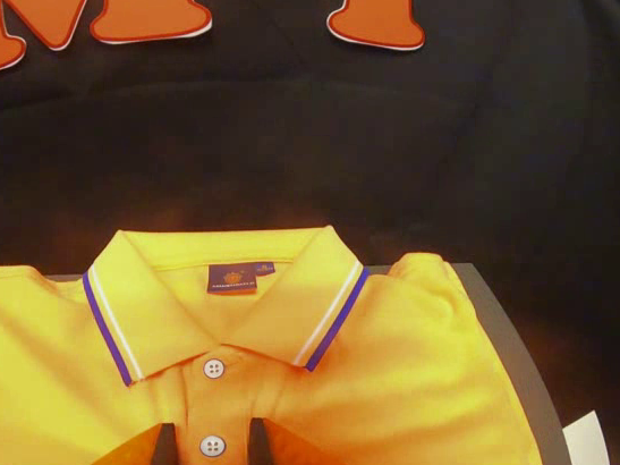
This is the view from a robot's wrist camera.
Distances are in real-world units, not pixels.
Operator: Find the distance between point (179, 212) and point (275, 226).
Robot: approximately 0.177 m
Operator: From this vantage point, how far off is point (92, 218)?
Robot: approximately 0.565 m
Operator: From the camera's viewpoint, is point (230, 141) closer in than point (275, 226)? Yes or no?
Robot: yes
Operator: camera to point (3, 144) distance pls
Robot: approximately 0.421 m
